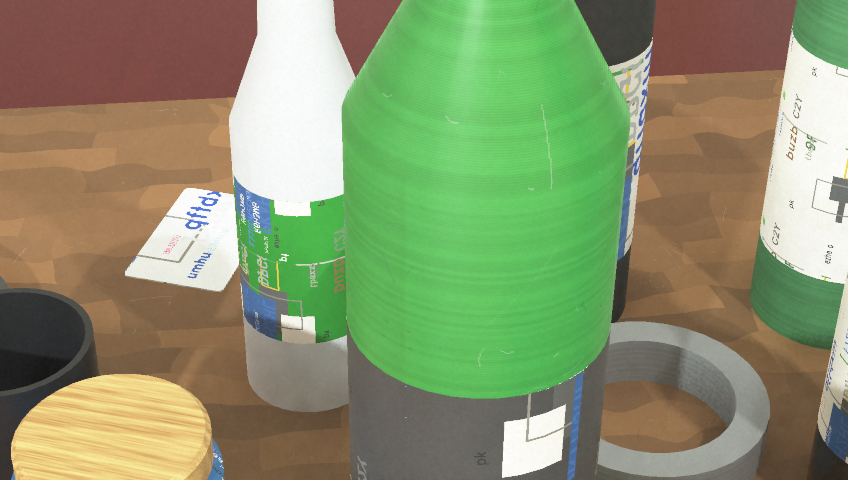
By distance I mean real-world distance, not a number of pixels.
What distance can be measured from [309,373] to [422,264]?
0.820 feet

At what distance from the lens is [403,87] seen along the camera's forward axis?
441mm

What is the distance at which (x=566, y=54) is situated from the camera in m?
0.439

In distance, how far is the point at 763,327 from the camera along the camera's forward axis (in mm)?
762

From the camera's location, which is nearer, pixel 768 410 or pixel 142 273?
pixel 768 410

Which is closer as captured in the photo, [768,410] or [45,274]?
[768,410]

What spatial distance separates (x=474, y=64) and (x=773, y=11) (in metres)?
2.161

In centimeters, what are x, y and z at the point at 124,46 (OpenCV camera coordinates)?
(-46.1, -29.8, 238.0)

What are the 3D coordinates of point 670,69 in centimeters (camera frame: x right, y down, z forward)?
(37.2, -25.7, 233.3)

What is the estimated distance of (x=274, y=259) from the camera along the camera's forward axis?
2.167ft

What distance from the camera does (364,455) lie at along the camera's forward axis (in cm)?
52.2

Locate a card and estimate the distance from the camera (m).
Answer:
(192,243), 0.815 m

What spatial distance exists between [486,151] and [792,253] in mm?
337

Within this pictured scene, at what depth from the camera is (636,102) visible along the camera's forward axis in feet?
2.267

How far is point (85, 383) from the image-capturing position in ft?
1.814

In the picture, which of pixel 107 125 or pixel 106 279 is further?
pixel 107 125

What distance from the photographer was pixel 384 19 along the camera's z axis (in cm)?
246.2

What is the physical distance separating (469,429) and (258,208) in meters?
0.197
